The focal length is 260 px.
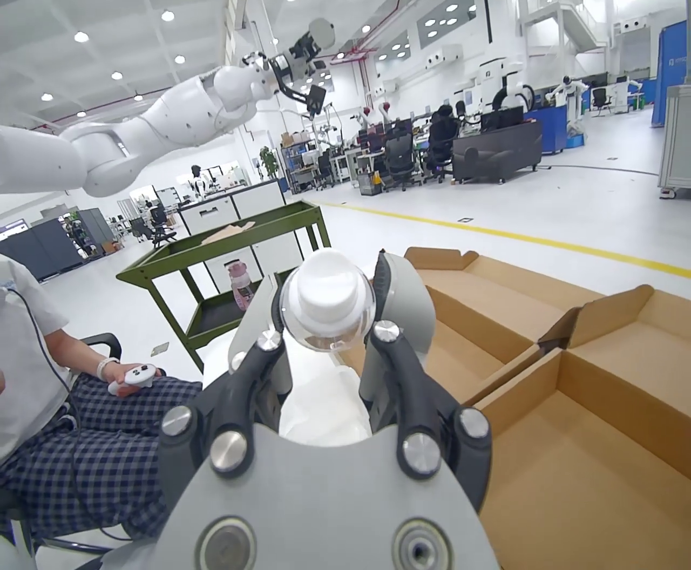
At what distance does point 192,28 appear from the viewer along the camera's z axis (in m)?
4.29

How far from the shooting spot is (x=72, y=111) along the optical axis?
4708 millimetres

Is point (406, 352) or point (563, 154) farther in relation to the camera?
point (563, 154)

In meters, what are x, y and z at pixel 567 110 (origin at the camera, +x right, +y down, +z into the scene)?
(3.368, -2.393, 3.458)

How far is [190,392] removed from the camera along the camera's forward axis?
2.070 feet

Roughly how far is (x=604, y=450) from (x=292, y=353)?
0.48m

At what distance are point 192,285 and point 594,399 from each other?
1349mm

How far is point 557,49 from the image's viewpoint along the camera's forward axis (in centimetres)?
345.0

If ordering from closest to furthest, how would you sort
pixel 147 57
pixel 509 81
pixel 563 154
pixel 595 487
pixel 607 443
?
pixel 595 487
pixel 607 443
pixel 509 81
pixel 563 154
pixel 147 57

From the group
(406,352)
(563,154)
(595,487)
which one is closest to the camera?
(406,352)

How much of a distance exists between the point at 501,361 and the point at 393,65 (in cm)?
740.3

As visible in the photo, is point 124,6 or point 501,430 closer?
point 501,430

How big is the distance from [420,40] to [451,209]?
15.460 feet

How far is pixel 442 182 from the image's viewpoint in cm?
402.6

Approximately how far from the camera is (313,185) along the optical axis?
19.679 ft

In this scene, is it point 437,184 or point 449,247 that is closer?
point 449,247

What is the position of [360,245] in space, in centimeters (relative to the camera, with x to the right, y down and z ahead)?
(22.9, -28.7, 258.8)

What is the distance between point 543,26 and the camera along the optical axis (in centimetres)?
346.5

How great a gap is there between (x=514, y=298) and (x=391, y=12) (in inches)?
261.36

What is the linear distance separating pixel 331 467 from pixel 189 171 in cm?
649.5

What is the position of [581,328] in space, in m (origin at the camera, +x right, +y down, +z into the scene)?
(0.293, 0.066, 0.289)

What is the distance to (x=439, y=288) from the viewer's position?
1.524ft

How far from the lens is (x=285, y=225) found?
2.927 feet
